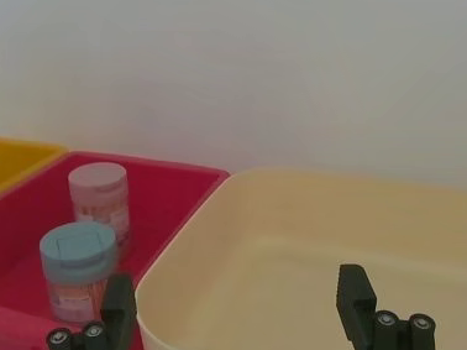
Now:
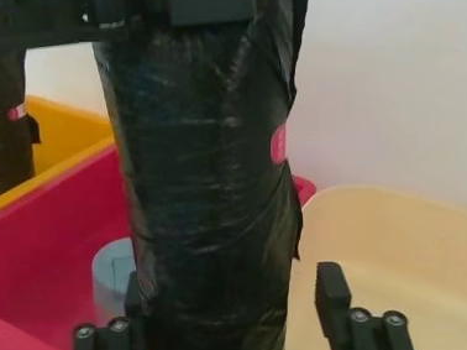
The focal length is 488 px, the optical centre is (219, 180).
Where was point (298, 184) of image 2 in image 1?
[213, 173]
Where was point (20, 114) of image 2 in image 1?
out of view
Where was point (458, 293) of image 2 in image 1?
[362, 245]
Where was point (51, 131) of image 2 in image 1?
out of view
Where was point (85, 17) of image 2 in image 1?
moved
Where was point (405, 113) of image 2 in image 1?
[299, 103]
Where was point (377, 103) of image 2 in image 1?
[275, 98]
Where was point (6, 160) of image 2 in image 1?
out of view
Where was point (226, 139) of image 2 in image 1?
moved
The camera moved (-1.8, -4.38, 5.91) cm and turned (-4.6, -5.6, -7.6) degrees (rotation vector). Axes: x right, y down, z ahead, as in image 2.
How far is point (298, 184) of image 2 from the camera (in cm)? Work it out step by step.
Same point in image 1: (213, 173)
Lens distortion: small
With the camera's turn undone = (213, 173) rotated by (4.6, 5.6, 7.6) degrees = (264, 136)
Parallax in y = 136 - 184 = -48 px
Pixels from centre = 136 - 180 = -44 px
Depth = (focal length * move down - pixels from centre * move ahead) / parallax = (488 * (-4.38) - (-44) * 5.91) / (-48) = (-2137.44 - (-260.04)) / (-48) = -1877.4 / (-48) = 39.1 cm
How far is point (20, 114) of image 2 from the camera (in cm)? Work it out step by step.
Same point in image 1: out of view, so can't triangulate
Depth by eye: about 40.7 cm
